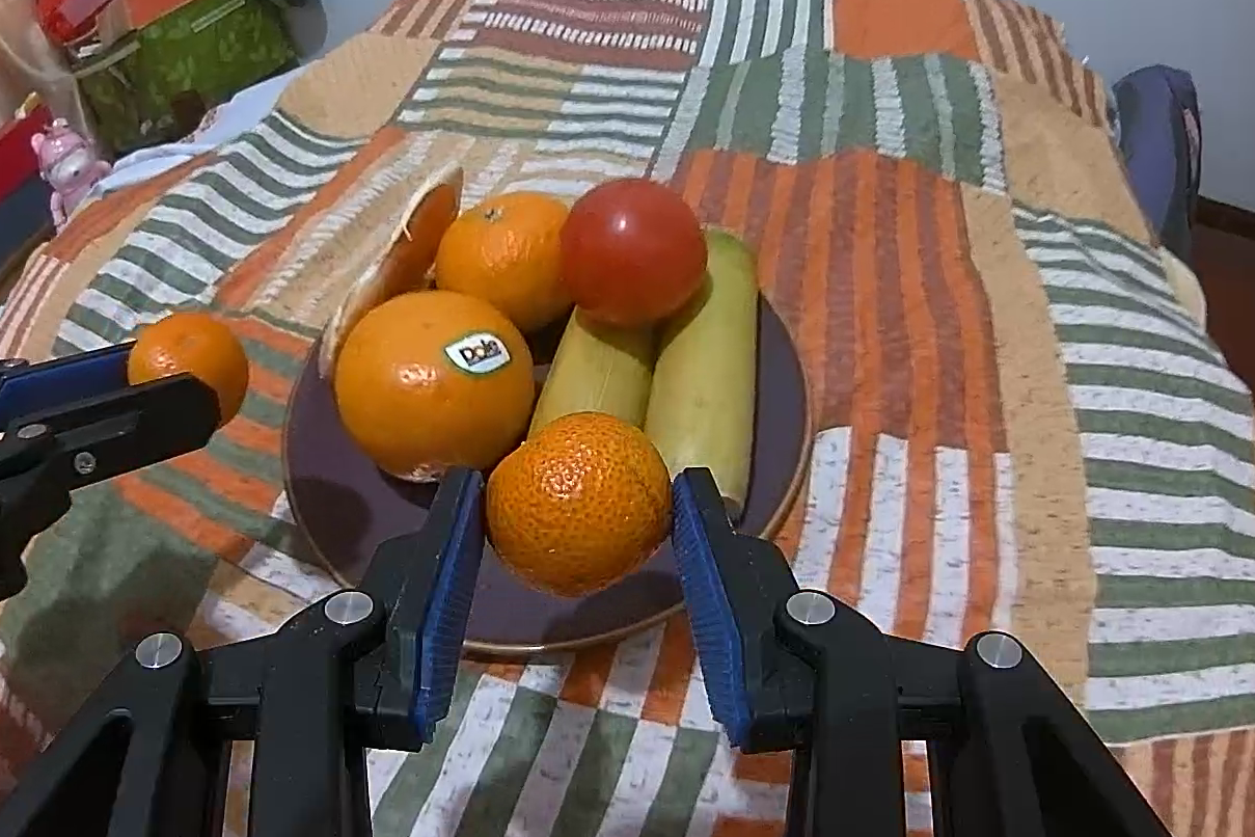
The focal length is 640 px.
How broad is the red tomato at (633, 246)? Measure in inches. Somewhere near 1.9 inches.
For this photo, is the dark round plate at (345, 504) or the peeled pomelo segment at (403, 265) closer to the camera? The dark round plate is the nearer one.
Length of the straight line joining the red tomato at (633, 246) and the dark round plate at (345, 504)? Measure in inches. roughly 5.3 inches
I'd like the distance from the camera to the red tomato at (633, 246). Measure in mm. It's roughly 196 millimeters from the lens.
